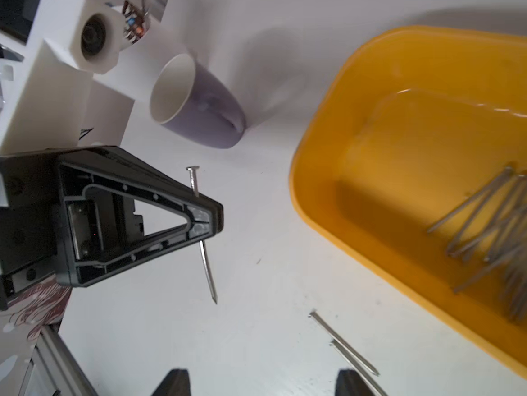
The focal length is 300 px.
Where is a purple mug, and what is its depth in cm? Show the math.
Pixel: (195, 108)
Edges: (156, 80), (244, 128)
Span in the image = sqrt((244 - 156)^2 + (128 - 80)^2) = 100 px
True span: about 11.8 cm
Depth = focal length * true span / span in the image = 300 * 11.8 / 100 = 35.4 cm
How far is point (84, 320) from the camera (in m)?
0.547
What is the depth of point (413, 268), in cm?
24.9
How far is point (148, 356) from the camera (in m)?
0.423
